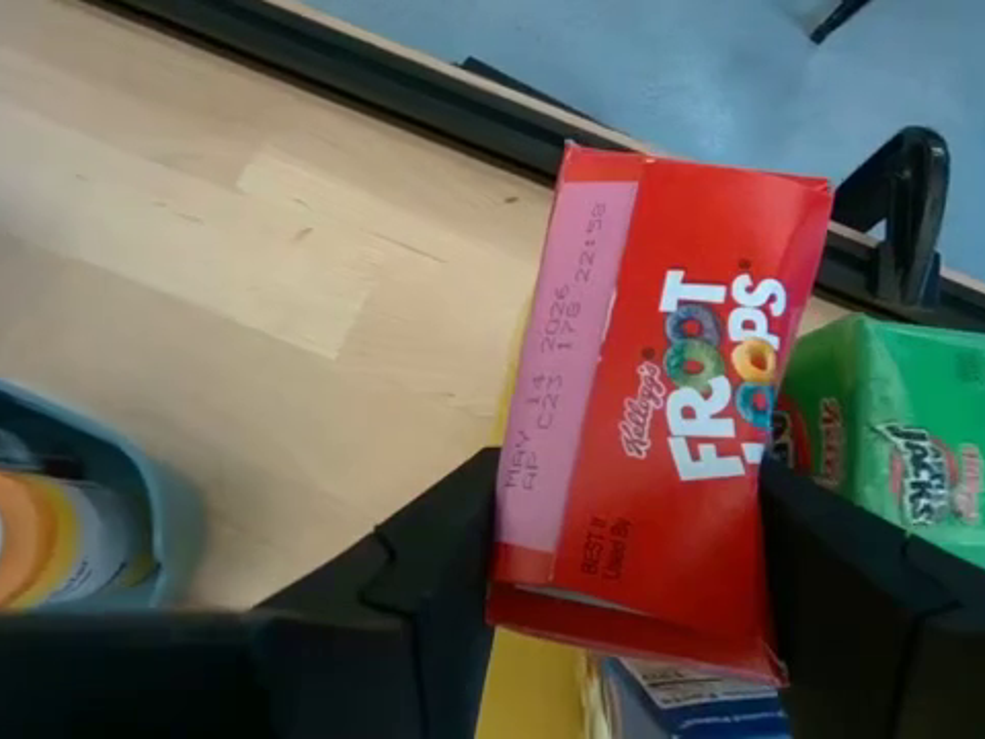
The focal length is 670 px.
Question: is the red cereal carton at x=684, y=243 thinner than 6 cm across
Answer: Yep.

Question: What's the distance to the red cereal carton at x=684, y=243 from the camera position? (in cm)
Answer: Roughly 9.5 cm from the viewpoint.

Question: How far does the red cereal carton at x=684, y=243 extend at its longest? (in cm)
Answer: 6.9 cm, roughly.

